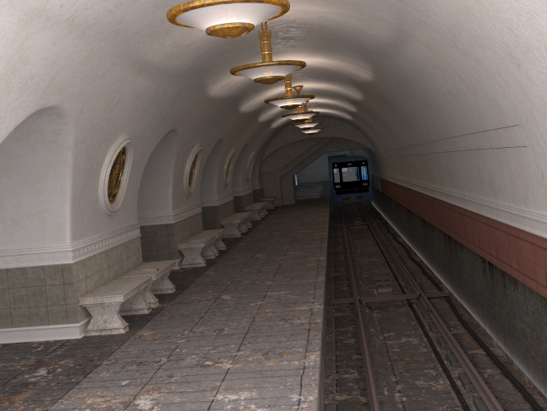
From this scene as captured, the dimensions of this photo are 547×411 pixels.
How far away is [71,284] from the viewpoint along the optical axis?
9386 mm

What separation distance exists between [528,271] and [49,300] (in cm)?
595

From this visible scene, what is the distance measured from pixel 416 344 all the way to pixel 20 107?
769 cm

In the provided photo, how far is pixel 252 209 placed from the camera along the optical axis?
27.3m

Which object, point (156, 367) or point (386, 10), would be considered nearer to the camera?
point (156, 367)

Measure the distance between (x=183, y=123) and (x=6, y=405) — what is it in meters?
8.24

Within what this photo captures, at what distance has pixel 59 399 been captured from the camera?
680 centimetres

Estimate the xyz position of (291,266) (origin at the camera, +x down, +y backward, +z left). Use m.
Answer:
(1.18, -14.21, -0.36)

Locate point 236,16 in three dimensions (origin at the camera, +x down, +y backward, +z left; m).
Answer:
(-1.47, -5.61, 0.28)

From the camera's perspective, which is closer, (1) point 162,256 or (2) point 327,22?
(2) point 327,22

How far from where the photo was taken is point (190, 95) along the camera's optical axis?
1299cm

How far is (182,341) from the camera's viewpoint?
28.6 ft

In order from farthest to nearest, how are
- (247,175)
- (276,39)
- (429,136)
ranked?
(247,175)
(429,136)
(276,39)

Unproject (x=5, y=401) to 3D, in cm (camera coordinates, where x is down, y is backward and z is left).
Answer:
(185, -690, 254)

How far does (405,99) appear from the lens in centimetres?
1395

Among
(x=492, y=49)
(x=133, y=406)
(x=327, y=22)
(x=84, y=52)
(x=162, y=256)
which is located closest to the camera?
(x=133, y=406)

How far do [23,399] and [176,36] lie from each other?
188 inches

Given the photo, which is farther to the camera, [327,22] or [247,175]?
[247,175]

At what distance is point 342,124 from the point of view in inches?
1312

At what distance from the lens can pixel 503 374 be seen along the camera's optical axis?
32.0ft

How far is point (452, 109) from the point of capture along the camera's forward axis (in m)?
10.6

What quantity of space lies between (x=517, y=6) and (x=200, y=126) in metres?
11.1

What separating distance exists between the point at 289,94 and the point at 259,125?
10745mm
